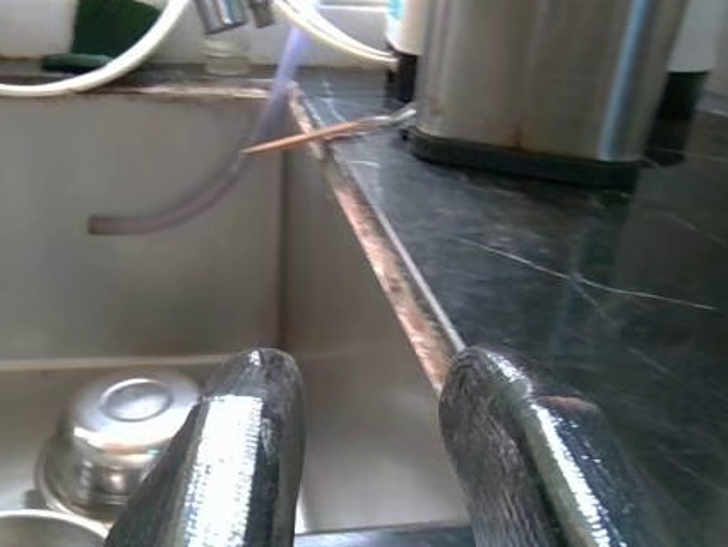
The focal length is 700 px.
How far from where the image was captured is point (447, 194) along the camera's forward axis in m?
0.298

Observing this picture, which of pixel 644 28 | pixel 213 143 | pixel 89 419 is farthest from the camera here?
pixel 213 143

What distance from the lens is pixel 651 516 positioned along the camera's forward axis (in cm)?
6.2

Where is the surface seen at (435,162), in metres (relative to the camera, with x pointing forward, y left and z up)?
(0.340, -0.034, 0.053)

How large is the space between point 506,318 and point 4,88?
39.1 cm

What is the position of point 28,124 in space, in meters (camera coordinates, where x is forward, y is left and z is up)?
(0.480, 0.236, 0.105)

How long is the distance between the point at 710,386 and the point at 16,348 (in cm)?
52.3

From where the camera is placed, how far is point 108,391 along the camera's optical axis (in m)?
0.478

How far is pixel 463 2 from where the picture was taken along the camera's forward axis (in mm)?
312

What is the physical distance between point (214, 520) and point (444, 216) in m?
0.220

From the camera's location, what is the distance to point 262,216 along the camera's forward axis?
1.734 feet

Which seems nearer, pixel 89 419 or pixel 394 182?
pixel 394 182

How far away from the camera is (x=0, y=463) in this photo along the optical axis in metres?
0.458

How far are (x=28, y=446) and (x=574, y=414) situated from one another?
491mm

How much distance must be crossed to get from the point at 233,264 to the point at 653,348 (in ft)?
1.315

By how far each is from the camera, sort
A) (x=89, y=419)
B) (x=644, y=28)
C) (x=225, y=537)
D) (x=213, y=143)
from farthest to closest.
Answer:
(x=213, y=143)
(x=89, y=419)
(x=644, y=28)
(x=225, y=537)

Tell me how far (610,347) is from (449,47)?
18.4 centimetres

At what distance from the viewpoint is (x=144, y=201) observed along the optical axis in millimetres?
514

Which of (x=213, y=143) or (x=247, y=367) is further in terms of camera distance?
(x=213, y=143)

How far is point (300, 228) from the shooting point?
429mm

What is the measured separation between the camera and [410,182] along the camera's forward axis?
0.310 meters

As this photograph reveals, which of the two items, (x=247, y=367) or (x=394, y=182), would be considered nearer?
(x=247, y=367)

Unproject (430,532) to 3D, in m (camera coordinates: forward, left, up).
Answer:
(0.113, -0.011, -0.043)
